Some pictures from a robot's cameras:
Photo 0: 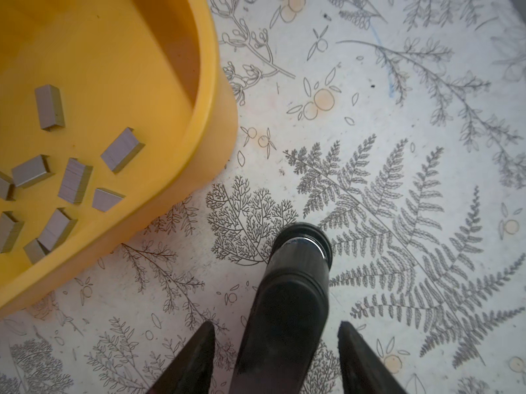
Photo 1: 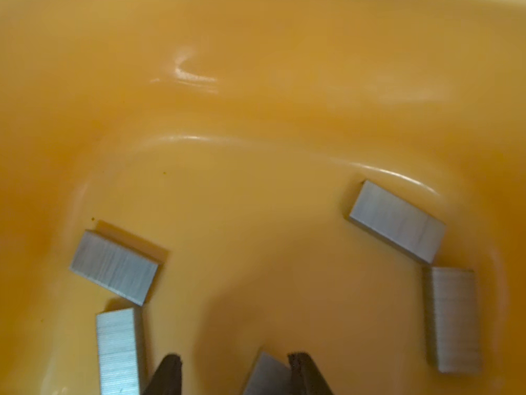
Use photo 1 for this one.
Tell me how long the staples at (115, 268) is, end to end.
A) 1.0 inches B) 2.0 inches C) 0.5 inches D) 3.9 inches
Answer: A
